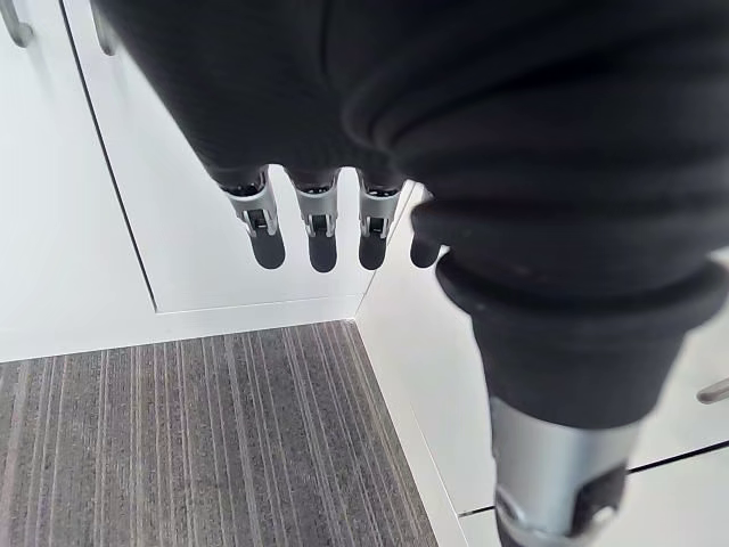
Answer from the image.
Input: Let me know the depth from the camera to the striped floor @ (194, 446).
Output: approximately 57.8 centimetres
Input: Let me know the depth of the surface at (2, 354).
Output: approximately 58.0 centimetres
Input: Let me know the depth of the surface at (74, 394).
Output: approximately 58.2 centimetres
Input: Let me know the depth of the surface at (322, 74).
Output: approximately 6.1 centimetres
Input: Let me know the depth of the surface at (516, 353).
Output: approximately 6.7 centimetres
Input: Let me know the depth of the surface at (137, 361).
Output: approximately 64.2 centimetres
